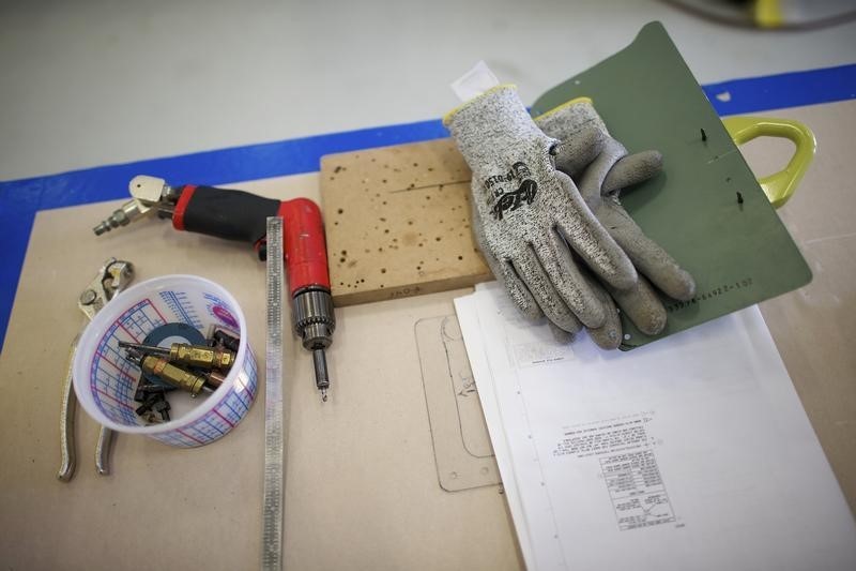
estimated 3D distance, the plastic cup at column 122, row 376 to the work glove at column 616, row 219	37.1 cm
est. distance the metal ruler at column 274, row 403 to the pliers at column 89, row 307	17.8 cm
the spot at column 376, row 275 distance from the spot at column 8, row 324	30.6 cm
camera depth of the pliers at column 89, row 307	48.4 cm
